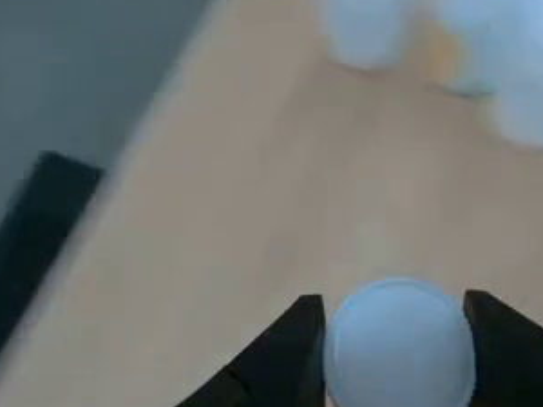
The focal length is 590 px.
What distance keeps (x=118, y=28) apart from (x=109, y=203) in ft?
4.294

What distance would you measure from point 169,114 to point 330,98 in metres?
0.064

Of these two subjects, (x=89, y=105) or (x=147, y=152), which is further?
(x=89, y=105)

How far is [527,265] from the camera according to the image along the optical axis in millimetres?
202

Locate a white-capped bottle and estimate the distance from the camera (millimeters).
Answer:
(400, 359), 89 millimeters

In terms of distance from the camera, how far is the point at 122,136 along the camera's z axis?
1308 millimetres

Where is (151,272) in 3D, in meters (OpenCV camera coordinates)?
(-0.043, 0.025, 0.217)

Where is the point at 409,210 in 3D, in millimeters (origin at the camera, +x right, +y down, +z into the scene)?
(52, 3, 215)

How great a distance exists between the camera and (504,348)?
0.261 feet

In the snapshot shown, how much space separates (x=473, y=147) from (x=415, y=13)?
66 mm

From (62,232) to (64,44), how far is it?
0.950 meters

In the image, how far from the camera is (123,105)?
4.422ft

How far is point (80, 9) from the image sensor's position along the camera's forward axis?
58.02 inches

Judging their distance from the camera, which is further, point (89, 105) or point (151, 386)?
point (89, 105)

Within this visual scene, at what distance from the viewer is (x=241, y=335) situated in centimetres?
20.5

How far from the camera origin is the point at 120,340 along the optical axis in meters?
0.209

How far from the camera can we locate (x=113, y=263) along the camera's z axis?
0.720 ft
